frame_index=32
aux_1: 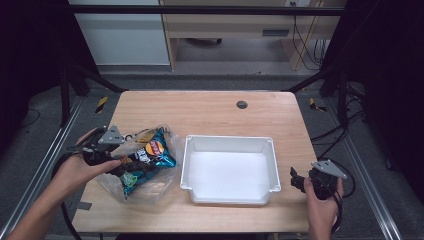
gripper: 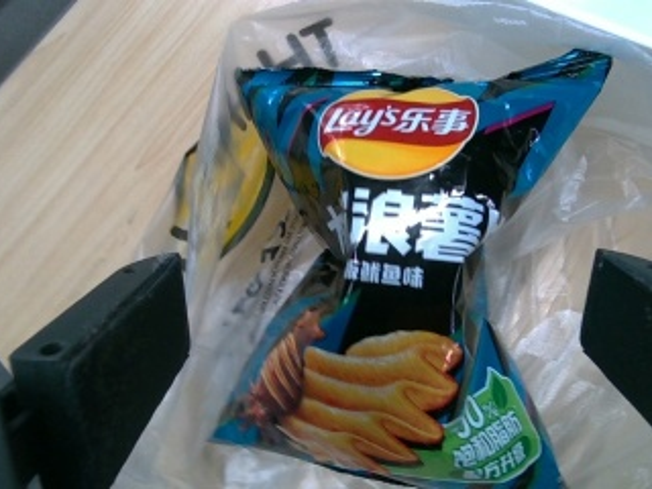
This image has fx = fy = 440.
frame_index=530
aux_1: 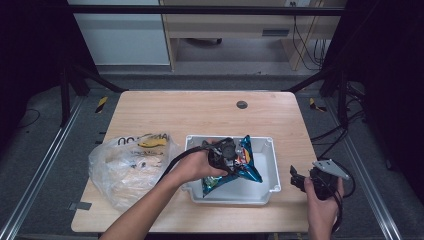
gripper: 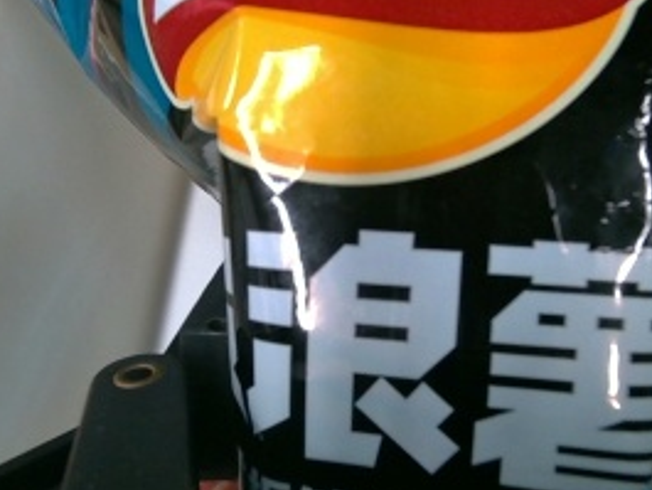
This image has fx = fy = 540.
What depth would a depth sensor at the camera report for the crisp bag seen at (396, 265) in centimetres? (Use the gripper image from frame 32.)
14.3
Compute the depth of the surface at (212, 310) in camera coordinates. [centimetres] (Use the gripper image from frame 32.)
26.5
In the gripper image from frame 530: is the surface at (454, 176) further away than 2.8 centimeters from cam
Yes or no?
Yes.
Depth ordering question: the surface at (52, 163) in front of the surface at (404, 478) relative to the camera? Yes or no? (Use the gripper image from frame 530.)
No.
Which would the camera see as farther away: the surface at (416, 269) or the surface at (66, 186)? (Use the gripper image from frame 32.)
surface at (66, 186)
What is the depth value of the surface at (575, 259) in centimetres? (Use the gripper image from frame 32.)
22.6
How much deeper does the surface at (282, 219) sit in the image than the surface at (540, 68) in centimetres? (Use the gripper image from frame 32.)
8.4
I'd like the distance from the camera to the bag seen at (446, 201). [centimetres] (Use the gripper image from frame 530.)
6.1
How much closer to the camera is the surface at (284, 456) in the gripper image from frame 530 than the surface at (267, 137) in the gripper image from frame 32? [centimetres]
14.2
